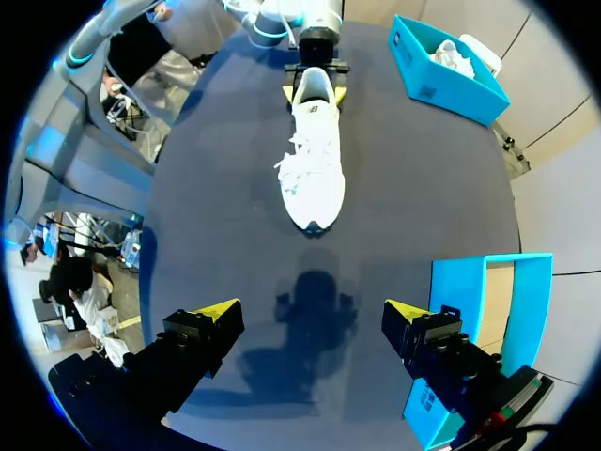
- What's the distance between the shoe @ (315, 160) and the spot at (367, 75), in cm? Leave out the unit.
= 37.5
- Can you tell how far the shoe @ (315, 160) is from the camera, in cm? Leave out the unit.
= 27.0
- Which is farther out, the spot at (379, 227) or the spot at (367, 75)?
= spot at (367, 75)
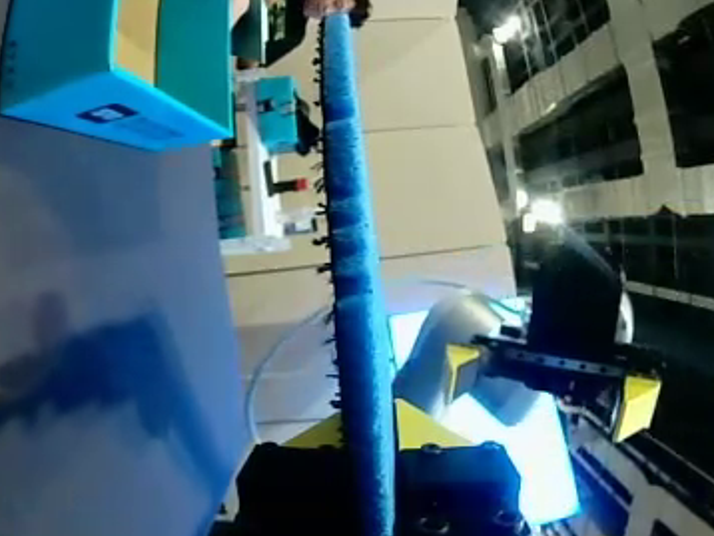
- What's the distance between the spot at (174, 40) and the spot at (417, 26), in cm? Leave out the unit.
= 229.7
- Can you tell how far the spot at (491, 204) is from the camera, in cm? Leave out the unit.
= 230.0
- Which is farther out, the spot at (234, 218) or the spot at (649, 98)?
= spot at (649, 98)
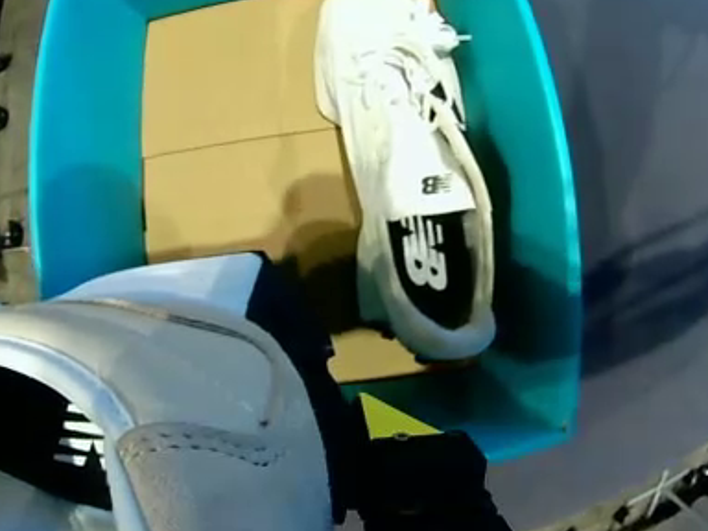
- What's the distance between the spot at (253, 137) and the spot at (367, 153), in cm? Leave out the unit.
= 12.8
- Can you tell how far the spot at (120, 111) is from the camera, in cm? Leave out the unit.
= 25.7
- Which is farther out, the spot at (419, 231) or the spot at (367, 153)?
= spot at (419, 231)
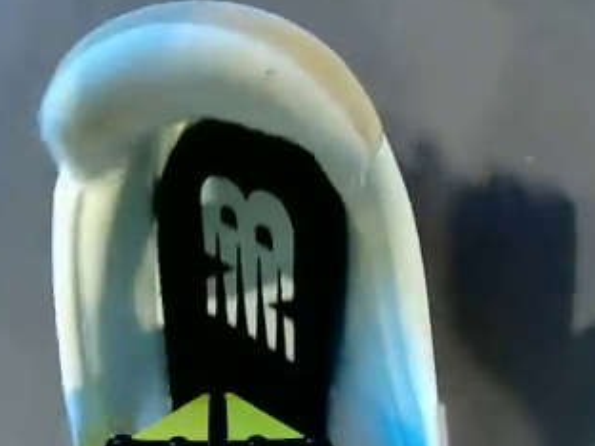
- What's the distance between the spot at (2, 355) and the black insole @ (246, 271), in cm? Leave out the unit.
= 15.2
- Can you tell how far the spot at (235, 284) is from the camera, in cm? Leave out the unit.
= 12.2
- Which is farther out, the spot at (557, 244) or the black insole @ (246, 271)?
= spot at (557, 244)
